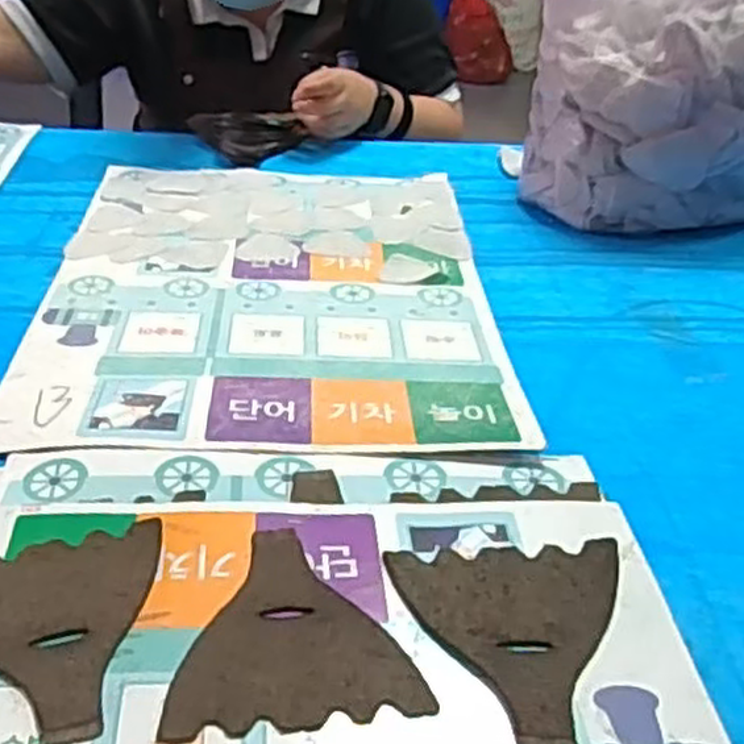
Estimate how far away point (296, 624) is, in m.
0.488
